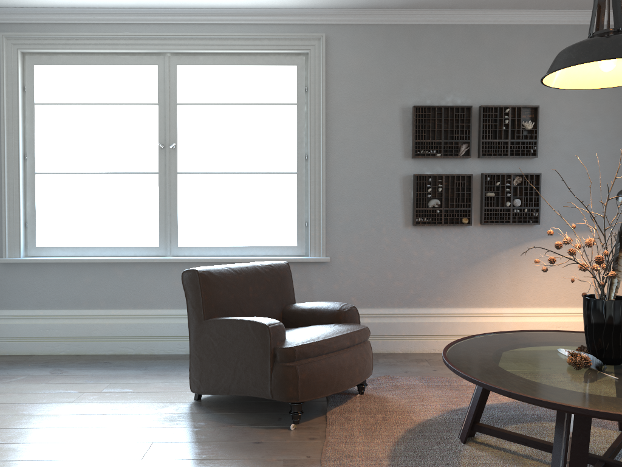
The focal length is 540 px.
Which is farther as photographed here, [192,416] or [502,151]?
[502,151]

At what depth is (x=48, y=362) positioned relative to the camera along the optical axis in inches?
161

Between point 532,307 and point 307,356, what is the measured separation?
8.01ft

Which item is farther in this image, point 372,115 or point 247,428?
point 372,115

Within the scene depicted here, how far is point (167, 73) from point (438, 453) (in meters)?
3.43

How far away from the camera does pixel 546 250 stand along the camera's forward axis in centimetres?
439

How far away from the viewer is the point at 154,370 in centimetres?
387

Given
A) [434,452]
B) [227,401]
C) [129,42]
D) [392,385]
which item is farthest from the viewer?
[129,42]

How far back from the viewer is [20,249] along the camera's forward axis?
14.2 feet

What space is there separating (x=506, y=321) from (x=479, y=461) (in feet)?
7.12

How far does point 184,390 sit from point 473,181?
2719mm

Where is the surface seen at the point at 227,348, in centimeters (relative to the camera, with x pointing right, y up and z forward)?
(-46, -65, 297)

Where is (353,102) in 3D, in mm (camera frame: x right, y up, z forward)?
(341, 1028, 4347)

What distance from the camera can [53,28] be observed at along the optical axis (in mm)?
4305

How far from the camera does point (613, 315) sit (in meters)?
2.14

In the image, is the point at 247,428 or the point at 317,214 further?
the point at 317,214

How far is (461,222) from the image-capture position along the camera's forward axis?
4370 mm

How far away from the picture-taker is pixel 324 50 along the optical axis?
4293 mm

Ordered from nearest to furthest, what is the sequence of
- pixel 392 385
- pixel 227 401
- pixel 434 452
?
pixel 434 452 < pixel 227 401 < pixel 392 385

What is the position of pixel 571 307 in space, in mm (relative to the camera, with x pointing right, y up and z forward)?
(2124, -636, 4395)

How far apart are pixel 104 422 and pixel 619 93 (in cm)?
445

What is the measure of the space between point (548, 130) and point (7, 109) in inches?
171

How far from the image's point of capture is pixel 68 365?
399 cm
